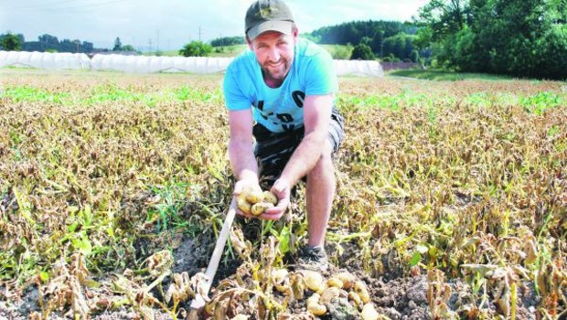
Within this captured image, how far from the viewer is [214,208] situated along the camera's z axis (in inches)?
122

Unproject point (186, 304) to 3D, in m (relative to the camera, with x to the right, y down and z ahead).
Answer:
(-0.47, 0.69, 2.58)

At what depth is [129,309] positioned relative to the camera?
252cm

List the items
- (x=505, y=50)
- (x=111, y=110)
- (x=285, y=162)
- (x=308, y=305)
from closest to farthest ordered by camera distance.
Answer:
(x=308, y=305)
(x=285, y=162)
(x=111, y=110)
(x=505, y=50)

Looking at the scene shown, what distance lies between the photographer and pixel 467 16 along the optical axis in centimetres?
4662

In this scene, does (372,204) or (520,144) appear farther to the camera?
(520,144)

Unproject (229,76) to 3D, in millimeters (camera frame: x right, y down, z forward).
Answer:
(-321, -493, 3176)

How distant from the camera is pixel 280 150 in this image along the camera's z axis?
3.55 meters

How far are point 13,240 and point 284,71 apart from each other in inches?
65.7

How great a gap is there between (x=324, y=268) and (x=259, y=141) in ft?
4.00

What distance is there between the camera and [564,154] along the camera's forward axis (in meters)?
4.25

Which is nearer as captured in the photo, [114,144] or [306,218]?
[306,218]

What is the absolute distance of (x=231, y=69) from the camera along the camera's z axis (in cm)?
320

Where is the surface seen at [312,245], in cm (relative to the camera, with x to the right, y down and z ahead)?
(15, 46, 287)

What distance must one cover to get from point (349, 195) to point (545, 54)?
33835 millimetres

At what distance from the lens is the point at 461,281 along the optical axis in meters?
2.66

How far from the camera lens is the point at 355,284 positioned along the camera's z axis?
2.55 meters

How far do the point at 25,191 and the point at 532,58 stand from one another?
34429 millimetres

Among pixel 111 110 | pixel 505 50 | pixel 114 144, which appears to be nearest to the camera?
pixel 114 144

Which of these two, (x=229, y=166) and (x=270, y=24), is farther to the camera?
(x=229, y=166)

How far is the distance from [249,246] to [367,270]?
74 cm

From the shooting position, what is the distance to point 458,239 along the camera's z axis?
262cm

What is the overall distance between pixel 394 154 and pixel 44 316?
273cm
